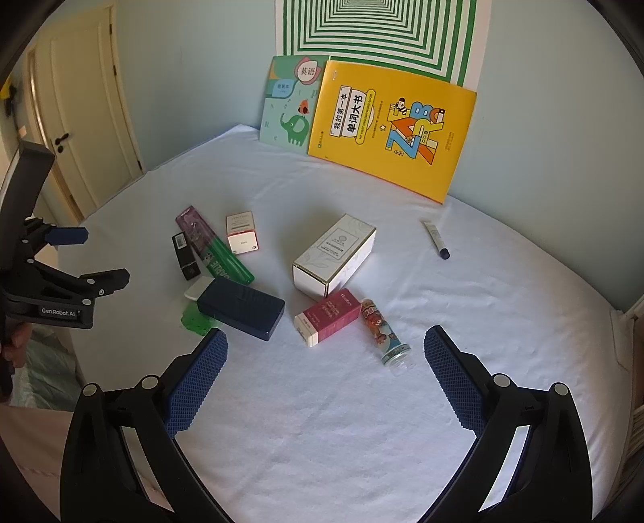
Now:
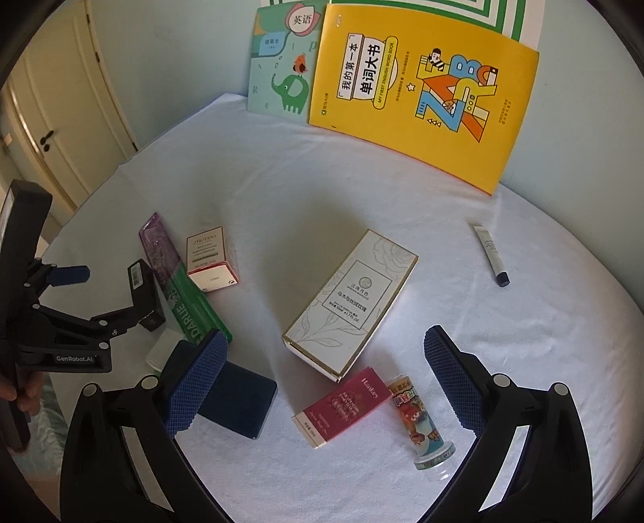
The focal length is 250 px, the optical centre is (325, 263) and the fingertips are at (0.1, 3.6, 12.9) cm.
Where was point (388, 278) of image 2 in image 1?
[356, 237]
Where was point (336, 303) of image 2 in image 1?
[325, 247]
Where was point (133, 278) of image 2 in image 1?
[178, 242]
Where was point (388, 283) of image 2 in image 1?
[356, 239]
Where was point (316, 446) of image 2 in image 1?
[310, 339]
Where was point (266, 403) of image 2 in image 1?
[275, 314]
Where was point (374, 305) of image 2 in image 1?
[347, 249]
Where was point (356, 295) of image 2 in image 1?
[337, 244]
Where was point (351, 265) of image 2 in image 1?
[334, 230]
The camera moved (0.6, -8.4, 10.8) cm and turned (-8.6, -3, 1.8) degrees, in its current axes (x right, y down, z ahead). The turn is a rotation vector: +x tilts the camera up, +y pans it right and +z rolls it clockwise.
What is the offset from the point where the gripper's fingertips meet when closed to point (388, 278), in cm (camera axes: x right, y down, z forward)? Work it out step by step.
Same point in image 1: (356, 237)
Lens distortion: small
Corrected for the turn = (356, 237) rotated by (8.6, 3, -1.8) degrees = (369, 197)
Disparity in y = 197 - 278 = -81 px
Pixels from centre = 197 - 263 = -66 px
Depth = (focal length · move down - pixels from centre · move ahead) / disparity = (250 · (-8.4) - (-66) · 10.8) / (-81) = (-2100 - (-712.8)) / (-81) = -1387.2 / (-81) = 17.1 cm
Right of the camera = (x - centre x) · depth / focal length = (388 - 325) · 17.1 / 250 = 4.3 cm
Down from the camera = (y - centre y) · depth / focal length = (278 - 263) · 17.1 / 250 = 1.0 cm
From the fingertips = (right, down, depth) - fingertips = (4.3, 1.0, 17.1) - (0.1, 3.6, 12.9) = (4.2, -2.6, 4.2) cm
If I closed now, would that point be between the fingertips? no
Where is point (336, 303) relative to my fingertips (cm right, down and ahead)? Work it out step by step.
Same point in image 1: (325, 247)
Lens distortion: small
Corrected for the turn = (325, 247) rotated by (8.6, 3, -1.8) degrees = (337, 208)
Disparity in y = 208 - 303 = -95 px
Pixels from centre = 208 - 263 = -55 px
Depth = (focal length · move down - pixels from centre · move ahead) / disparity = (250 · (-8.4) - (-55) · 10.8) / (-95) = (-2100 - (-594)) / (-95) = -1506 / (-95) = 15.9 cm
Right of the camera = (x - centre x) · depth / focal length = (336 - 325) · 15.9 / 250 = 0.7 cm
Down from the camera = (y - centre y) · depth / focal length = (303 - 263) · 15.9 / 250 = 2.5 cm
From the fingertips = (right, down, depth) - fingertips = (0.7, 2.5, 15.9) - (0.1, 3.6, 12.9) = (0.6, -1.1, 3.0) cm
If I closed now, would that point be between the fingertips? no
